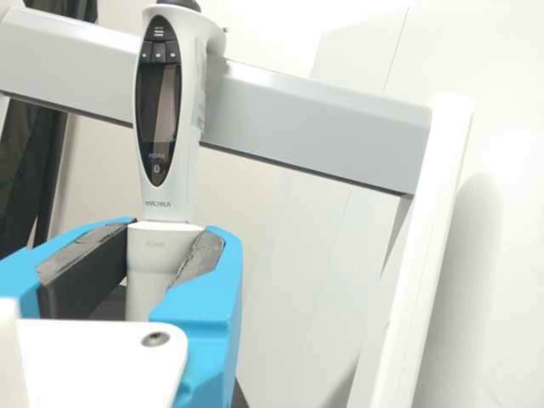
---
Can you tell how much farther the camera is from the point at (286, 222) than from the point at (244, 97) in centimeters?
The depth of the point at (286, 222) exceeds that of the point at (244, 97) by 23.2 centimeters.
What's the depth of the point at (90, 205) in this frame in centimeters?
The camera is separated from the point at (90, 205) by 103.4 centimeters.
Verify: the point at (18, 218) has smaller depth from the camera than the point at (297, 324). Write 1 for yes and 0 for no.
0
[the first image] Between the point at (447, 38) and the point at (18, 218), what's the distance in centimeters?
The point at (18, 218) lies at a distance from the point at (447, 38) of about 115.7 centimeters.
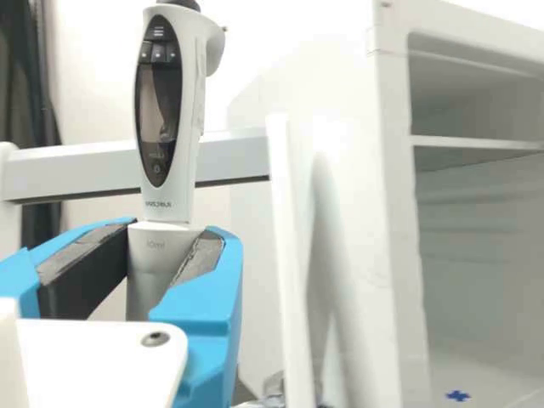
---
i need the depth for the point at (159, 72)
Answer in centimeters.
The distance between the camera and the point at (159, 72) comes out to 11.3 centimeters.
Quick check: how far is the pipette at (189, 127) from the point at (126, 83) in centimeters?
distance from the pipette at (189, 127) to the point at (126, 83) is roughly 106.0 centimeters
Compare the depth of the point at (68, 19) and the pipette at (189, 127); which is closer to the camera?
Comparing the point at (68, 19) with the pipette at (189, 127), the nearer to the camera is the pipette at (189, 127).
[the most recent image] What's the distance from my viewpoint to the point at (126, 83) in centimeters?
The depth of the point at (126, 83) is 105.2 centimeters.
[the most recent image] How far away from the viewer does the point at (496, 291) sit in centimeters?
The z-distance from the camera to the point at (496, 291) is 51.7 centimeters.
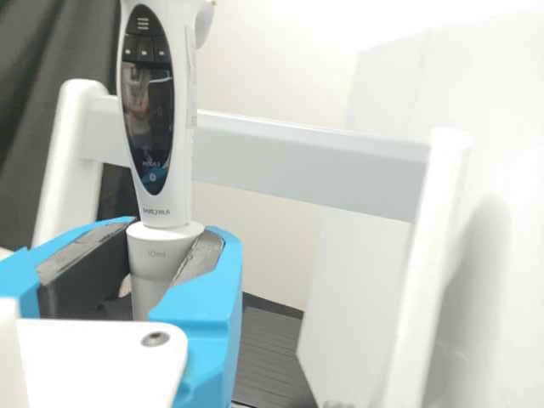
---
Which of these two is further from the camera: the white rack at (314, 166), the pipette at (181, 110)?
As for the white rack at (314, 166) and the pipette at (181, 110), the farther away is the white rack.
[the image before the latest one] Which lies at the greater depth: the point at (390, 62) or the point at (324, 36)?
Comparing how far the point at (390, 62) and the point at (324, 36) are from the camera, the farther is the point at (324, 36).
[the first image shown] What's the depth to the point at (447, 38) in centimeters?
The camera is separated from the point at (447, 38) by 27.0 centimeters.
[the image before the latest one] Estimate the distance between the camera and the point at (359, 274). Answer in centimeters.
From where the picture was taken, the point at (359, 274) is about 31.8 centimeters away.
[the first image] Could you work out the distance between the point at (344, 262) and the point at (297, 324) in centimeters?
The Euclidean distance from the point at (344, 262) to the point at (297, 324) measures 9.1 centimeters.
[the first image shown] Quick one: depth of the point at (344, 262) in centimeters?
The distance between the lens and the point at (344, 262) is 32.2 centimeters.
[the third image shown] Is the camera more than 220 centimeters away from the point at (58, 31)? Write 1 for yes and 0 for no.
0
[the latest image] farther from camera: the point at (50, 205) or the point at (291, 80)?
Between the point at (50, 205) and the point at (291, 80), the object deeper in the scene is the point at (291, 80).
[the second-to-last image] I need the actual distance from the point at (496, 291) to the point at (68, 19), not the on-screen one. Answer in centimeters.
Straight-line distance, the point at (496, 291) to the point at (68, 19): 123.4 centimeters.
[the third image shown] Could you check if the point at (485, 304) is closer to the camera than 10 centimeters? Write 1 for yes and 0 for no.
0
